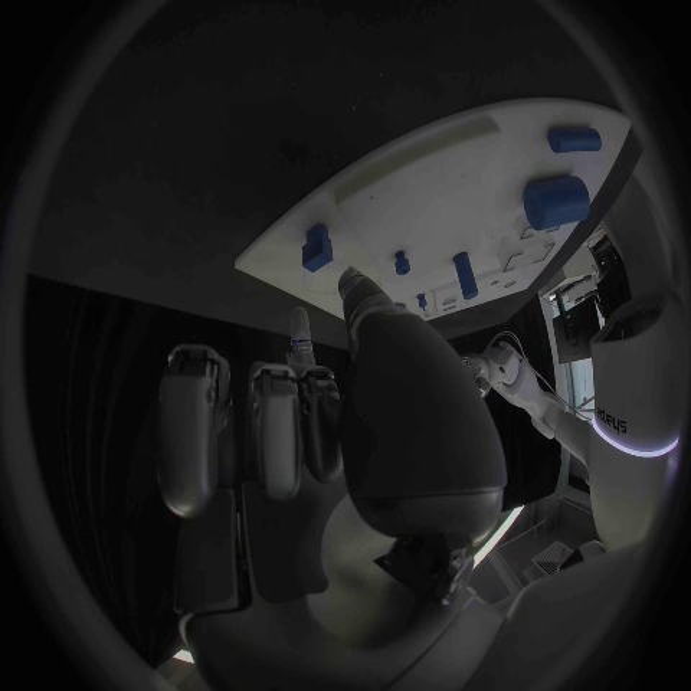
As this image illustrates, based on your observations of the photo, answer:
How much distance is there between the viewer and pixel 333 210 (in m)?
0.13

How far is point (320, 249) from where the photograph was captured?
0.13 metres

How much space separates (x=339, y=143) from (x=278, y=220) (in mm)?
68

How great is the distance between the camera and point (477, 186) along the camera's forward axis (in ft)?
0.32

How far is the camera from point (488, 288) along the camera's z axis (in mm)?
275

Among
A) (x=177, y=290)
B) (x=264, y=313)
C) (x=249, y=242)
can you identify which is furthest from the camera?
(x=264, y=313)

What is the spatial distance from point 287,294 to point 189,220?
0.14m

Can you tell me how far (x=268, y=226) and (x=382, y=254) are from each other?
100 millimetres

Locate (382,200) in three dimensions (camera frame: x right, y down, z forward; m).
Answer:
(0.027, -0.075, 0.111)

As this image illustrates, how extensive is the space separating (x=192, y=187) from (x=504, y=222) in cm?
27.6

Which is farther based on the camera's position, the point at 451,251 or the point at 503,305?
the point at 503,305

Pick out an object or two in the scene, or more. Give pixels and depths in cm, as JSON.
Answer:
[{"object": "board", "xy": [418, 187], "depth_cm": 10.2}]

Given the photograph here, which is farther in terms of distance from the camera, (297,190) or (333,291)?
(333,291)

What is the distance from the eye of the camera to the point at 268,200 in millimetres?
120

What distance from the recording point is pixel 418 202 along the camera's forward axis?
4.42 inches

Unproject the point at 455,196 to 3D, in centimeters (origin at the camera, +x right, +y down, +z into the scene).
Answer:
(8.0, -8.3, 10.6)

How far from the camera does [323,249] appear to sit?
0.434 ft

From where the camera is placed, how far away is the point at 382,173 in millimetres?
96
